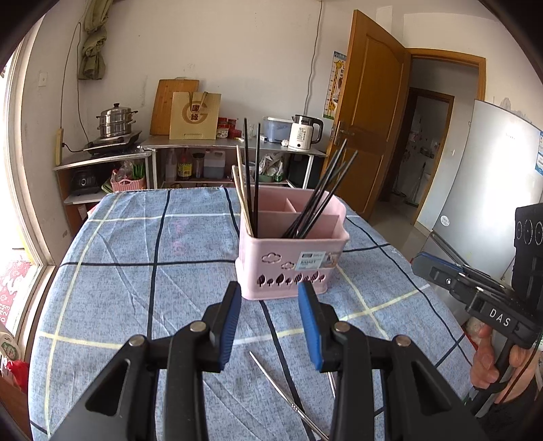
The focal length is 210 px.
Which sits further from the lens, the spot at (233, 316) or the spot at (414, 328)?
the spot at (414, 328)
Tell me the distance from the camera to the spot at (262, 212). [cm]
27.7 centimetres
Estimate the distance between the camera and the spot at (434, 171). [cm]
205.1 centimetres
Depth estimate for the spot at (398, 326), please. [cm]
27.7 centimetres
Depth reading at the spot at (318, 98)? [cm]
149.0 centimetres
At what distance from the camera does the spot at (177, 128) appear? [cm]
109.9 centimetres
